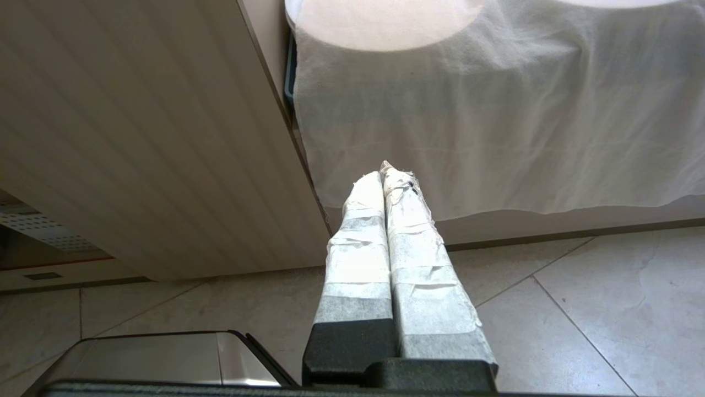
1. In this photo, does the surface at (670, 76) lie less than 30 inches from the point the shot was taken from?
Yes.
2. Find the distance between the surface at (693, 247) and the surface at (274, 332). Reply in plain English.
The actual distance between the surface at (693, 247) and the surface at (274, 332) is close to 34.2 inches.
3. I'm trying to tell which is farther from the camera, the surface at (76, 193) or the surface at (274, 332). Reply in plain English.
Between the surface at (76, 193) and the surface at (274, 332), the more distant from the lens is the surface at (274, 332).
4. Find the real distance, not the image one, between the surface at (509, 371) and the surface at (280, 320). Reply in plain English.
From the surface at (509, 371) to the surface at (280, 320) it is 17.7 inches.
